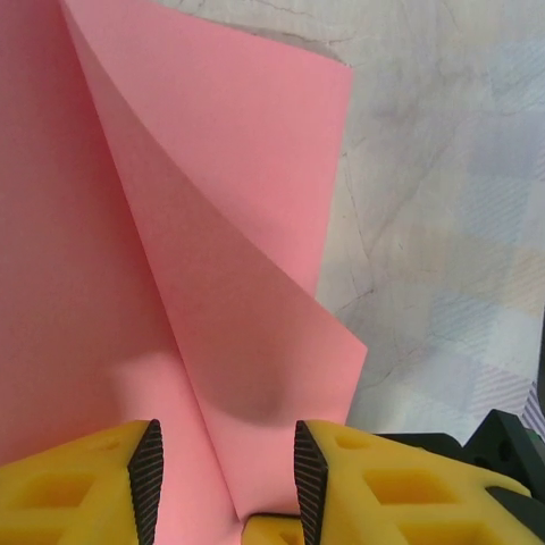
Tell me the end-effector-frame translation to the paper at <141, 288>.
left by 18 millimeters; up by 29 millimeters; forward by 13 millimeters
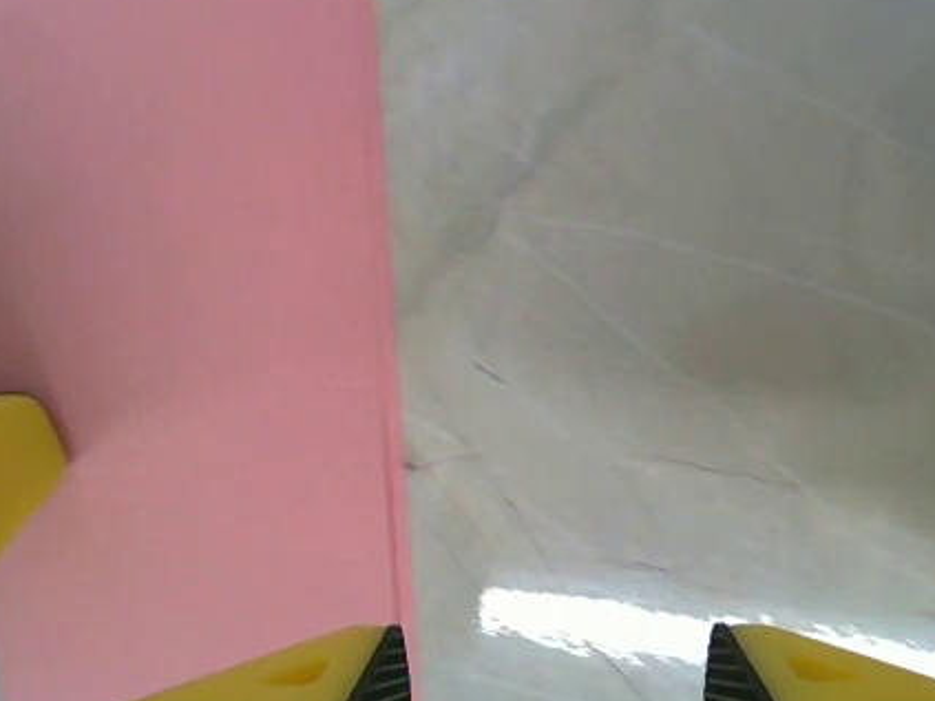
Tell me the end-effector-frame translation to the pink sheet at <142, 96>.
left by 67 millimeters; up by 46 millimeters; forward by 76 millimeters
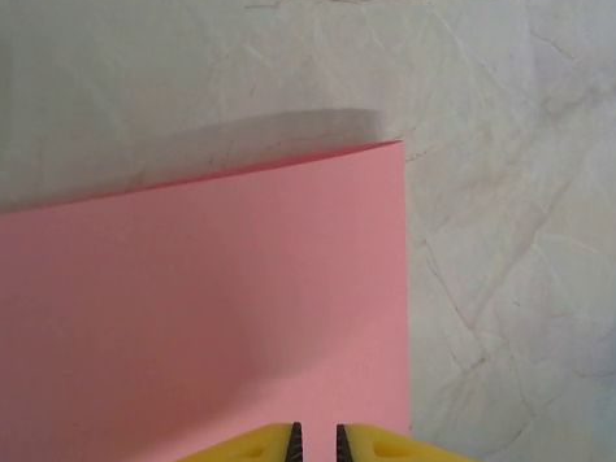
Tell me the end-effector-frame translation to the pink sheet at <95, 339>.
left by 39 millimeters; up by 21 millimeters; forward by 5 millimeters
